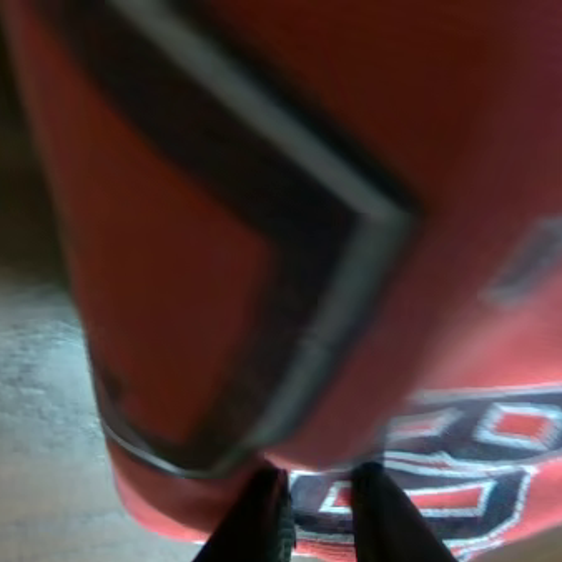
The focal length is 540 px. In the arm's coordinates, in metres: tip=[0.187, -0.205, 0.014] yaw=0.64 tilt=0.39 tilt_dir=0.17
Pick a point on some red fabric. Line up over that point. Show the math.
Red fabric: pixel (471, 85)
Spot straight below the gripper: (301, 454)
Offset right in the image ≈ 0.028 m
Offset up in the image ≈ 0.064 m
Image right, in the arm's axes = (cos(yaw), sin(yaw)) = (cos(0.64), sin(0.64)) = (0.802, 0.597)
Image up, in the arm's axes = (-sin(yaw), cos(yaw)) = (-0.597, 0.802)
Move = offset right × image right + offset up × image up = 0.028 × (0.802, 0.597) + 0.064 × (-0.597, 0.802) = (-0.016, 0.068) m
Target = tip + move = (0.187, -0.205) + (-0.016, 0.068) = (0.171, -0.137) m
Distance to move = √((-0.016)² + 0.068²) = 0.070 m
Lined up before the move (within 0.02 m)? 0.070 ≥ 0.02, so no
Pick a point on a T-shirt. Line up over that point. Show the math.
T-shirt: pixel (456, 223)
Spot straight below the gripper: (301, 454)
Offset right in the image ≈ 0.029 m
Offset up in the image ≈ 0.042 m
Image right, in the arm's axes = (cos(yaw), sin(yaw)) = (cos(0.64), sin(0.64)) = (0.802, 0.597)
Image up, in the arm's axes = (-sin(yaw), cos(yaw)) = (-0.597, 0.802)
Move = offset right × image right + offset up × image up = 0.029 × (0.802, 0.597) + 0.042 × (-0.597, 0.802) = (-0.002, 0.051) m
Target = tip + move = (0.187, -0.205) + (-0.002, 0.051) = (0.185, -0.154) m
Distance to move = √((-0.002)² + 0.051²) = 0.051 m
Lined up before the move (within 0.02 m)? 0.051 ≥ 0.02, so no
